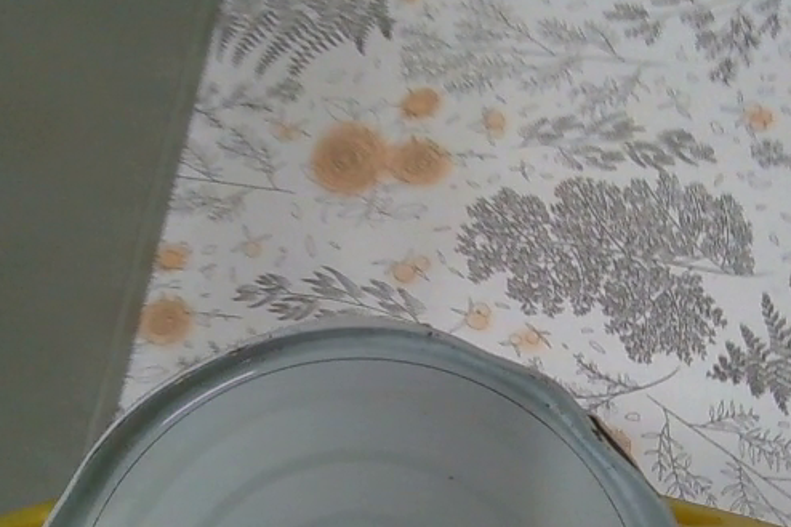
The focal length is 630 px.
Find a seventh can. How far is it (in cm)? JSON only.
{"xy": [357, 519], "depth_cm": 6.7}
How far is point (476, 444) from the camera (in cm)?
6.7
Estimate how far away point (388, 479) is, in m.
0.07
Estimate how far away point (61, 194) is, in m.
0.28
